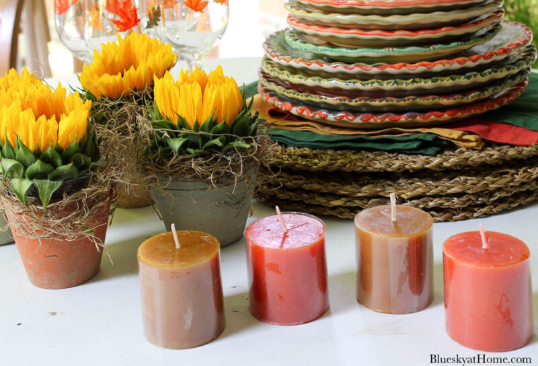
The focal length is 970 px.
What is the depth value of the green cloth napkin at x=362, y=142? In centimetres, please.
88

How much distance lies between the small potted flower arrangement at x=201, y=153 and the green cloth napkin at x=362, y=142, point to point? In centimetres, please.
17

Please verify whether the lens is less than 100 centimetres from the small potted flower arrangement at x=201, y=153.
yes

